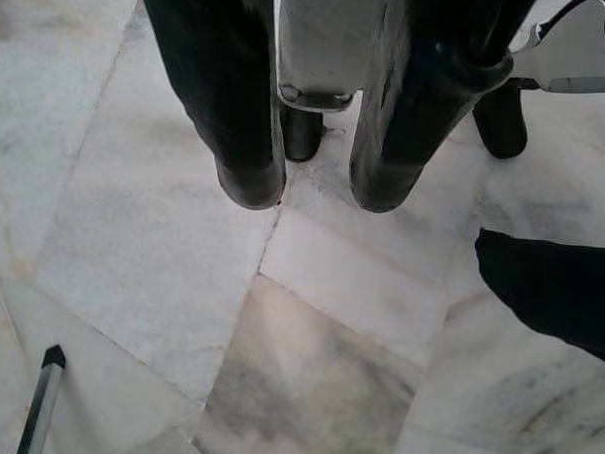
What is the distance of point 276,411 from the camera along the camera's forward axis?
63.3 centimetres

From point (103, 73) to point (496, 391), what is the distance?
2.624 feet

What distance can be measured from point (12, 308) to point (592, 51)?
814mm

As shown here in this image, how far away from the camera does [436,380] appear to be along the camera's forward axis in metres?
0.64

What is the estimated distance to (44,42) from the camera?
0.62m

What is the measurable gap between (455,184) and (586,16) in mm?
305

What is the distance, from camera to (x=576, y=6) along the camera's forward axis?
1.169 ft

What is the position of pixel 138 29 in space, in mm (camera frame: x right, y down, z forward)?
(-252, -304, 621)

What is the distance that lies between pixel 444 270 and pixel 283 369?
29.8 centimetres

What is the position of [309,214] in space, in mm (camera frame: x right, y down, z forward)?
(12, -20, 626)

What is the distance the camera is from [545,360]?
64.2 cm

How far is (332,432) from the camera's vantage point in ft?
2.08

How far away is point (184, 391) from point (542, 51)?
0.66 m

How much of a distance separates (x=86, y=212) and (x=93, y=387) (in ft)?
0.90

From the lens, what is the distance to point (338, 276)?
628 millimetres

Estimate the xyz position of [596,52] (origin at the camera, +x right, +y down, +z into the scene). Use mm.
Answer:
(255, -152, 343)

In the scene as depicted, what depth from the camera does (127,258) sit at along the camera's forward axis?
628mm

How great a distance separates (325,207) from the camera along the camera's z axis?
0.63m
